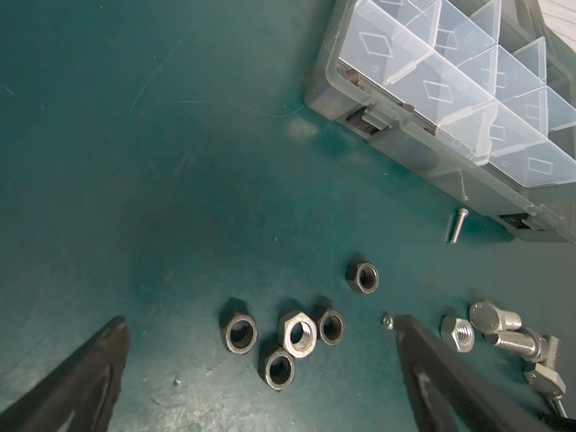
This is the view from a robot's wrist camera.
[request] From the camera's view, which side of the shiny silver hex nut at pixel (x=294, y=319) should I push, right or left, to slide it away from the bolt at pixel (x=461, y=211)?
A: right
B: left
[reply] A: right
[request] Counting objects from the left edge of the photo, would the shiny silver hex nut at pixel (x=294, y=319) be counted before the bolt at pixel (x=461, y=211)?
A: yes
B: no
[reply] A: yes
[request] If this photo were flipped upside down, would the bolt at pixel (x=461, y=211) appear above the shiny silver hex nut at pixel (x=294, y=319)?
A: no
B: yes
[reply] A: no
